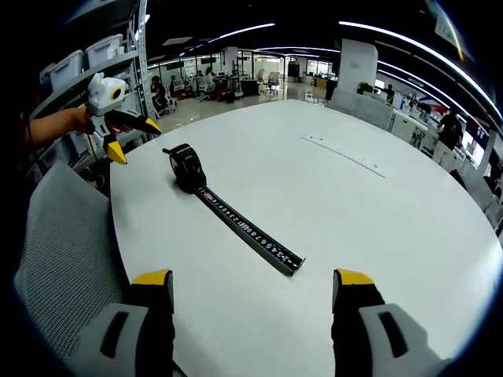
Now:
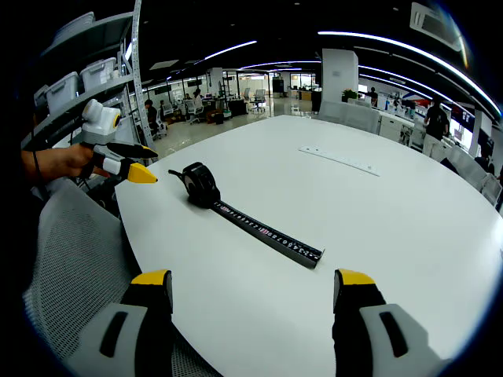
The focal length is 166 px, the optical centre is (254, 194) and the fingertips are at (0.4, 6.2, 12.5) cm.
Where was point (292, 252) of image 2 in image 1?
[269, 255]
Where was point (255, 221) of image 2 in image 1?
[236, 213]
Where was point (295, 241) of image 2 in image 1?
[275, 242]
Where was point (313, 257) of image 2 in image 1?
[292, 264]
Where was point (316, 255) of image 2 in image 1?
[295, 263]
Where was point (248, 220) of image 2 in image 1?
[230, 211]
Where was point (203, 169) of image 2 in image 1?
[190, 151]
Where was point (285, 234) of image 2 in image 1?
[265, 233]
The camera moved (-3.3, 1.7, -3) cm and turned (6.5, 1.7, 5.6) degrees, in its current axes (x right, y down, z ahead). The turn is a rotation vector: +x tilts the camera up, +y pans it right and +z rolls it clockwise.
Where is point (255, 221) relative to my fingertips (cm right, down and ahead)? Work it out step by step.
In image 1: (236, 213)
Lens distortion: small
Corrected for the turn = (236, 213) rotated by (-6.5, -1.7, -5.6) degrees = (234, 234)
Shift in x = 234 - 255 = -21 px
Pixels from centre = 234 - 254 = -20 px
Depth = (focal length * move right - pixels from centre * move ahead) / shift = (166 * (-3.3) - (-20) * (-3)) / (-21) = (-547.8 - 60) / (-21) = -607.8 / (-21) = 28.9 cm
Right of the camera = (x - centre x) * depth / focal length = (255 - 254) * 28.9 / 166 = 0.2 cm
Down from the camera = (y - centre y) * depth / focal length = (221 - 194) * 28.9 / 166 = 4.7 cm
Offset = (right, down, depth) - fingertips = (0.2, 4.7, 28.9) - (0.4, 6.2, 12.5) = (-0.2, -1.5, 16.4) cm
Would closing now pinch that exact spot? no
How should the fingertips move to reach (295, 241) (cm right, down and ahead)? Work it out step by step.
In image 1: (275, 242)
Lens distortion: small
Corrected for the turn = (275, 242) rotated by (-6.5, -1.7, -5.6) degrees = (276, 261)
Shift in y = 261 - 241 = 20 px
Pixels from centre = 261 - 194 = 67 px
Depth = (focal length * move down - pixels from centre * move ahead) / shift = (166 * 1.7 - 67 * (-3)) / 20 = (282.2 - (-201)) / 20 = 483.2 / 20 = 24.2 cm
Right of the camera ≈ 6.3 cm
Down from the camera ≈ 7.2 cm
Offset = (right, down, depth) - fingertips = (6.3, 7.2, 24.2) - (0.4, 6.2, 12.5) = (5.9, 1.0, 11.7) cm
Would closing now pinch that exact spot? no
